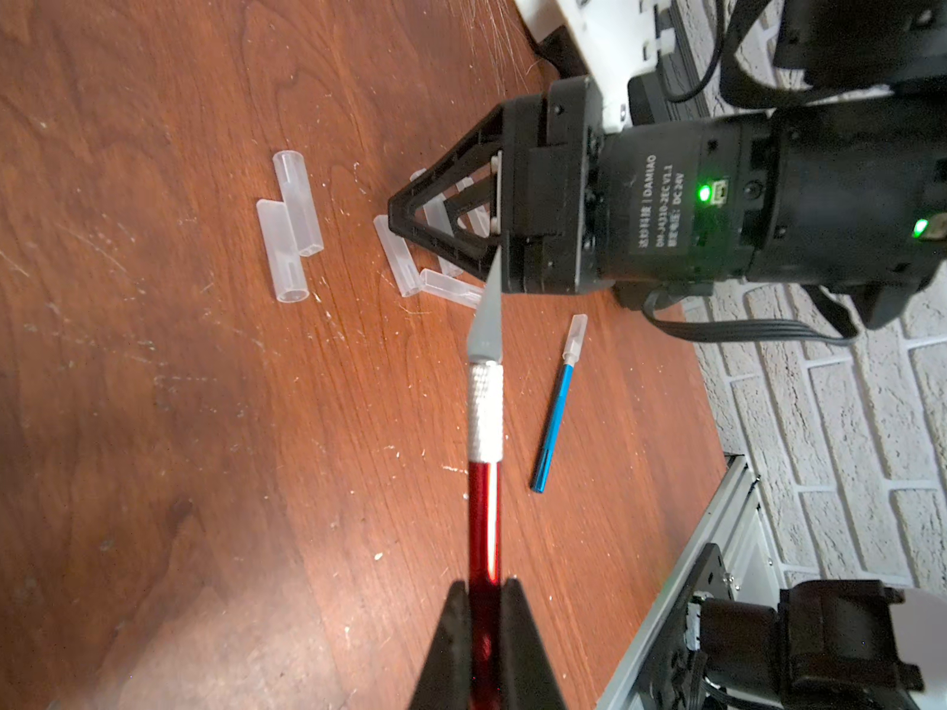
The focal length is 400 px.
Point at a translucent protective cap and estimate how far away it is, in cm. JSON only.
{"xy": [285, 264], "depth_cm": 16.5}
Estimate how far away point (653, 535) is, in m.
0.365
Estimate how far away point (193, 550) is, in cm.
13.5
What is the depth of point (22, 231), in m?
0.122
